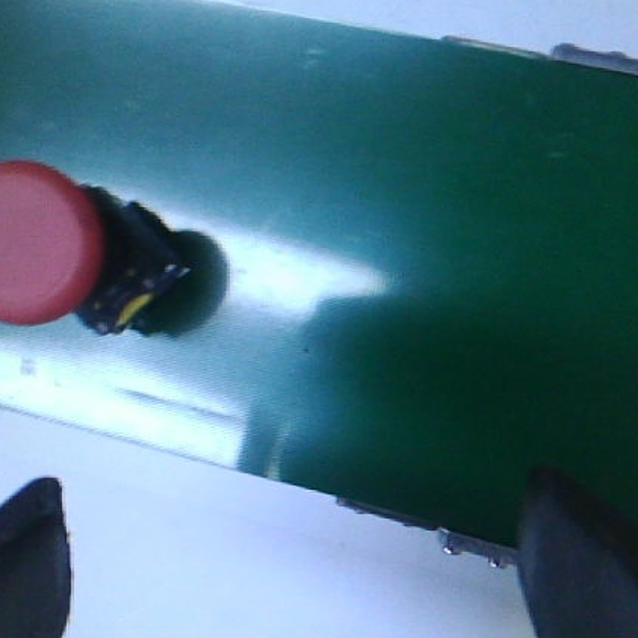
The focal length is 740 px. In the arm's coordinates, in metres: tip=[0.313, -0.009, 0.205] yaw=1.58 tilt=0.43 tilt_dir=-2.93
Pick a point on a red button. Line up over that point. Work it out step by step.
Red button: at (21, 239)
Spot straight below the gripper: (342, 449)
Offset right in the image ≈ -0.072 m
Offset up in the image ≈ 0.059 m
Image right, in the arm's axes = (cos(yaw), sin(yaw)) = (cos(1.58), sin(1.58)) = (-0.009, 1.000)
Image up, in the arm's axes = (-sin(yaw), cos(yaw)) = (-1.000, -0.009)
Move = offset right * image right + offset up * image up = -0.072 * (-0.009, 1.000) + 0.059 * (-1.000, -0.009) = (-0.058, -0.073) m
Goal = tip + move = (0.313, -0.009) + (-0.058, -0.073) = (0.255, -0.082) m
Length of the move = sqrt((-0.058)^2 + (-0.073)^2) = 0.093 m
Lined up to begin with (within 0.02 m)? 0.093 >= 0.02, so no
